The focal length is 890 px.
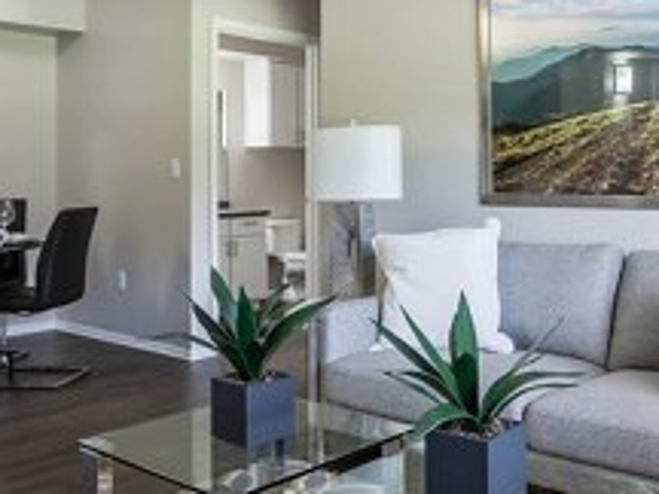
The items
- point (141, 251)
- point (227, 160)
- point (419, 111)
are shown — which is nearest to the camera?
point (419, 111)

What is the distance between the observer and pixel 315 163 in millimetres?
3510

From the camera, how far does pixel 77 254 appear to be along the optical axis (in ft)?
15.6

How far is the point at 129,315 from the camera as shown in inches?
223

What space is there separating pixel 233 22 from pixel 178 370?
1.99 meters

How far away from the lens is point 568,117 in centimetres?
324

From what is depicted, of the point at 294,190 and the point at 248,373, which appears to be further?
the point at 294,190

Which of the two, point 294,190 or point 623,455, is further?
point 294,190

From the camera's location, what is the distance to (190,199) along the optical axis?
515 centimetres

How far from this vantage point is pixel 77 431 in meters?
3.77

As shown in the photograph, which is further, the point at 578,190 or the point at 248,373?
the point at 578,190

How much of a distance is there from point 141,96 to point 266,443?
368cm

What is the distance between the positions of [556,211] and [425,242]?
0.59 metres

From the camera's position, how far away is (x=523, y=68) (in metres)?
3.37

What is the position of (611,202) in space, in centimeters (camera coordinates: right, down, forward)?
(103, -16, 312)

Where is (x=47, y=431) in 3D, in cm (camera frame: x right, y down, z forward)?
(-111, 74, 378)

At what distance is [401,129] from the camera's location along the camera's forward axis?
3.76 m

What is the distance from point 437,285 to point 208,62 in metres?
2.63

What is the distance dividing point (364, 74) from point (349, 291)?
1.02m

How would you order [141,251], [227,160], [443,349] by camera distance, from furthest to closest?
[227,160] > [141,251] > [443,349]

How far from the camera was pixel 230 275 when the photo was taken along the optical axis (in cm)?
671

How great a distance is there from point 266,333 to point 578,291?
1238mm

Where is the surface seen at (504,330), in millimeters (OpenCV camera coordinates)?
(627, 297, 3099)
